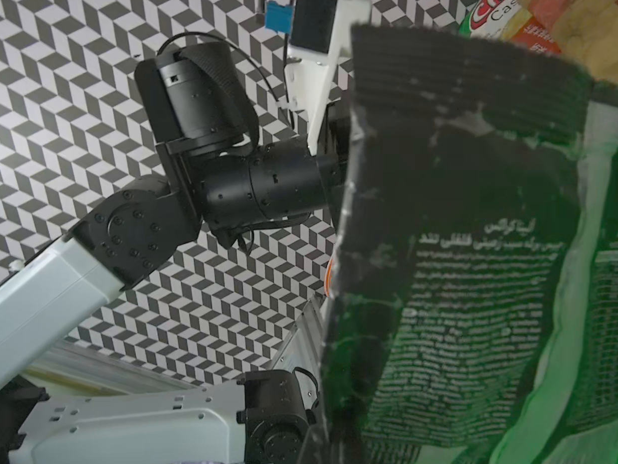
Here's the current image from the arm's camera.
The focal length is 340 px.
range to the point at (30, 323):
25.0 centimetres
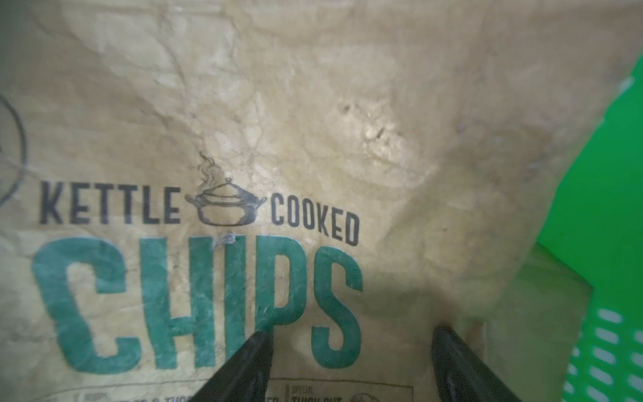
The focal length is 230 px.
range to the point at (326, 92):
8.1 centimetres
